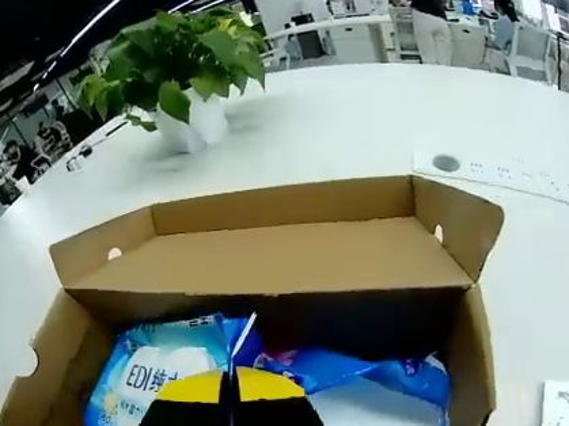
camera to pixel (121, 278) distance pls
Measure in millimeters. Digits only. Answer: 188
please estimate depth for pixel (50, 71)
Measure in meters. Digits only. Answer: 3.846
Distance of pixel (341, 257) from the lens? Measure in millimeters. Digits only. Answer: 178
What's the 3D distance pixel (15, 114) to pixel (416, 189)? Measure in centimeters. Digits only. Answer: 659.5
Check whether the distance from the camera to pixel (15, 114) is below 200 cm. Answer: No
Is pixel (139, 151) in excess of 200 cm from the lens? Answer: No
